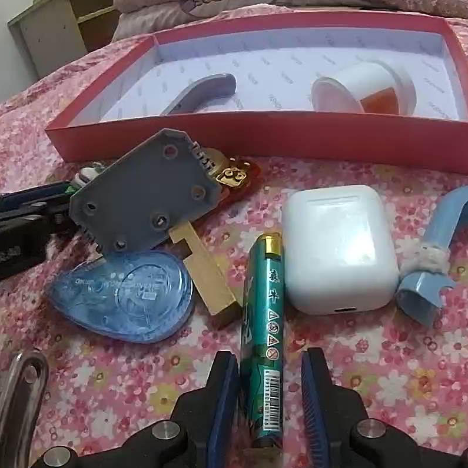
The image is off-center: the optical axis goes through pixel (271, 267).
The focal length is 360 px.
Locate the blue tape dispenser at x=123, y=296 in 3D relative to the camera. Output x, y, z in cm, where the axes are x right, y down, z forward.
(-6.4, 1.2, 14.4)
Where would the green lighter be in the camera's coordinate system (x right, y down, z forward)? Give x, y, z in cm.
(-0.4, 2.3, 11.4)
